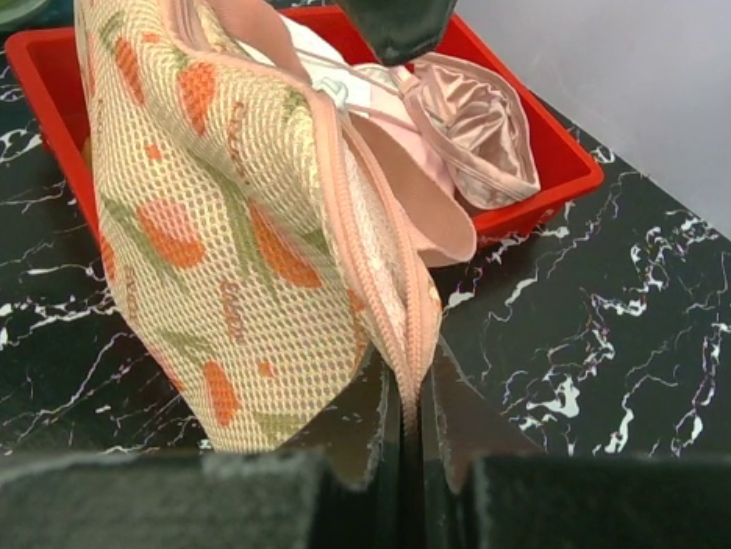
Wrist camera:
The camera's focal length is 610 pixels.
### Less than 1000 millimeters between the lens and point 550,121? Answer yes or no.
yes

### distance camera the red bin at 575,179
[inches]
22.9 inches

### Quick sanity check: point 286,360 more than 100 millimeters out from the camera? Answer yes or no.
yes

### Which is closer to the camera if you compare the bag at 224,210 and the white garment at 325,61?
the bag

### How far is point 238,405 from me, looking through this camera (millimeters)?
199 millimeters

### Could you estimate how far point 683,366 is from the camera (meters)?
0.562 meters

